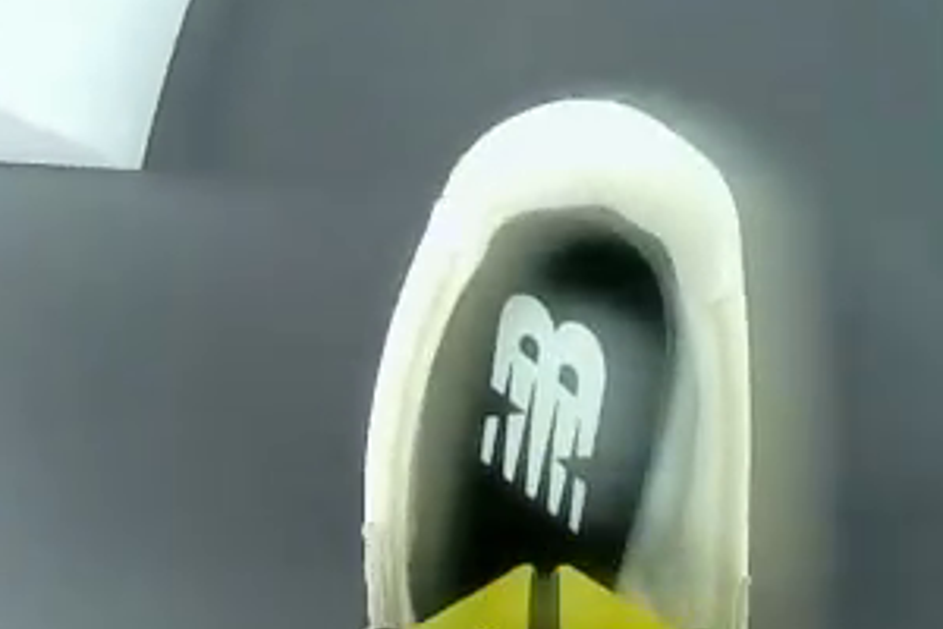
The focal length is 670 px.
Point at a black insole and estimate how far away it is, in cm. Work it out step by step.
Position in the image: (551, 375)
Edges: (425, 395), (652, 446)
Span in the image = sqrt((652 - 425)**2 + (446 - 395)**2) = 233 px
Real span ~ 4.9 cm
Distance from the camera = focal length * real span / span in the image = 670 * 4.9 / 233 = 14.1 cm
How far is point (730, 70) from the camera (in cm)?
20.9
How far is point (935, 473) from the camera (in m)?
0.21
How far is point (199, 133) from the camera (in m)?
0.20
